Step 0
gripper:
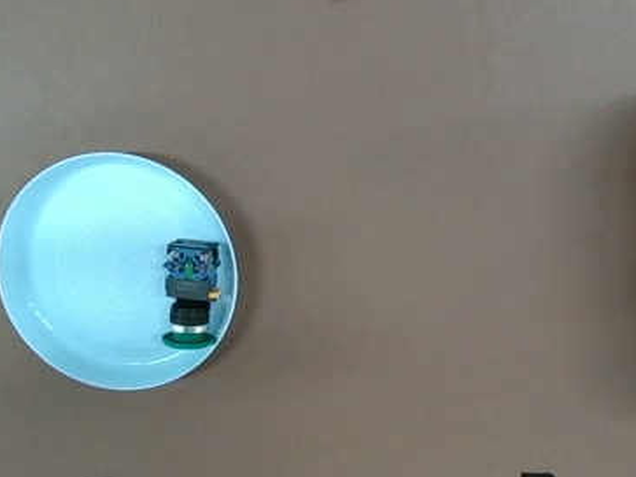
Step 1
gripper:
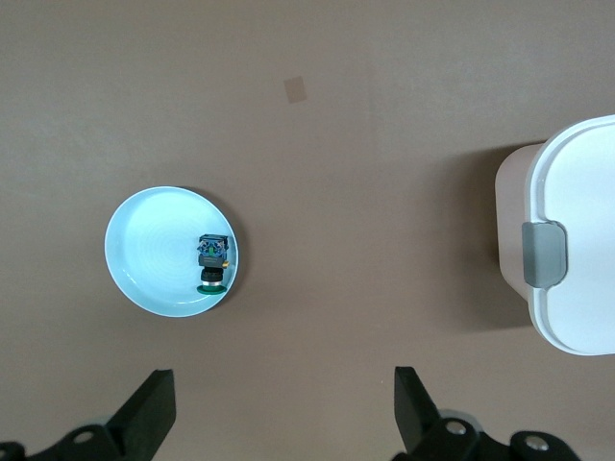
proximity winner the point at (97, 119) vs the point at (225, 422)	the point at (97, 119)
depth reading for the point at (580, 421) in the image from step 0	528 millimeters
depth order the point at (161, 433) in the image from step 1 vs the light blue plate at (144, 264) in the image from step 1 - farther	the light blue plate at (144, 264) in the image from step 1
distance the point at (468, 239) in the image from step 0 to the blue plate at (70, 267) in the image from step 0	310 millimeters
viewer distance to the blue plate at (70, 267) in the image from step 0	547 millimeters
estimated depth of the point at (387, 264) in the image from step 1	521 millimeters
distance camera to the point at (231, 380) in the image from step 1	567 millimeters
